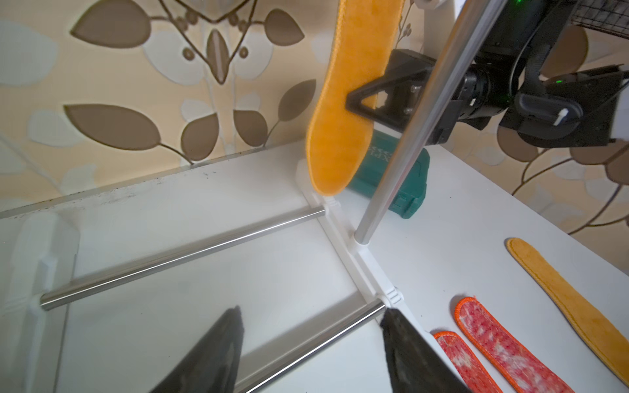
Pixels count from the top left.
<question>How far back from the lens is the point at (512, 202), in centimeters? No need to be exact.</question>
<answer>53 centimeters</answer>
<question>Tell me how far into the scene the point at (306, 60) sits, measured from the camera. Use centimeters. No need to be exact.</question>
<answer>47 centimeters</answer>
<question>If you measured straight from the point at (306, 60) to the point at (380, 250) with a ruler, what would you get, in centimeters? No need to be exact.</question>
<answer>39 centimeters</answer>
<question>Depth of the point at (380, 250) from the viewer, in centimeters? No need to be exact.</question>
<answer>38 centimeters</answer>
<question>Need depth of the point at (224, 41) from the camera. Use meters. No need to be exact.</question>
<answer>0.37 meters</answer>
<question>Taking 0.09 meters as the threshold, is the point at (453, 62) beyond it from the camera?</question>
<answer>Yes</answer>
